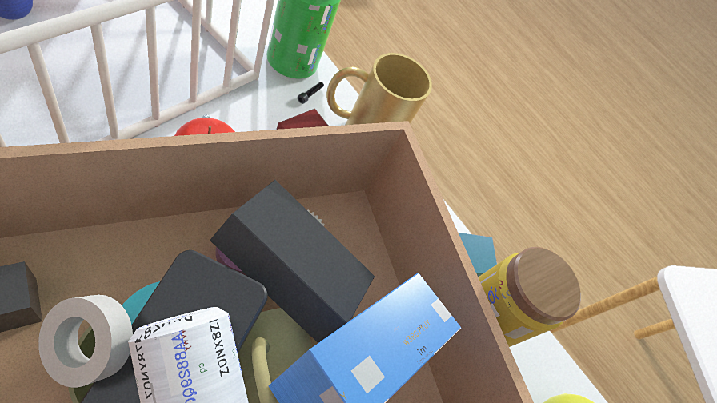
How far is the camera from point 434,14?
79.87 inches

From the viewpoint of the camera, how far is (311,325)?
1.236 feet

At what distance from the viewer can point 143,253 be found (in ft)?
1.424

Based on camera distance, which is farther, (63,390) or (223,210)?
(223,210)

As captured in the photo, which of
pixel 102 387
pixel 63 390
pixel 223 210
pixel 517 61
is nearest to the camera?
pixel 102 387

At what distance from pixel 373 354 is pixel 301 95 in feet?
1.223

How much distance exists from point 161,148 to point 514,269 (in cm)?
29.4

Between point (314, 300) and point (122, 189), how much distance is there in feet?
0.619

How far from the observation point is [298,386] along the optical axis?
293 mm

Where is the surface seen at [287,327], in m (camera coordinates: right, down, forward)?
(-0.057, 0.101, 0.376)

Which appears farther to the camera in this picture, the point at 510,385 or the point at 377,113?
the point at 377,113

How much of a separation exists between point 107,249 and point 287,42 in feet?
0.986

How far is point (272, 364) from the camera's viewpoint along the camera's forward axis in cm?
35.8

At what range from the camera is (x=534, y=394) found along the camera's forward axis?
1.619 ft

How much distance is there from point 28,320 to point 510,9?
235.6cm

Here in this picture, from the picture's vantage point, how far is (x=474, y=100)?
182.6 cm

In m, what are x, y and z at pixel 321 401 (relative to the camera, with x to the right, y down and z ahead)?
(-0.022, 0.120, 0.282)

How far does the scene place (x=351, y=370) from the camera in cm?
28.1

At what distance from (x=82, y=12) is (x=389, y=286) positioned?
0.362 m

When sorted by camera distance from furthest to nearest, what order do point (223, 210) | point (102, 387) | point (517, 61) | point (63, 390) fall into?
point (517, 61) > point (223, 210) > point (63, 390) > point (102, 387)

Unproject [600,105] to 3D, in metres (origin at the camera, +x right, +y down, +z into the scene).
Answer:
(1.079, -0.430, 2.093)

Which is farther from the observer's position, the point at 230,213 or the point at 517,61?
the point at 517,61

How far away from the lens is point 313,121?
0.557 metres
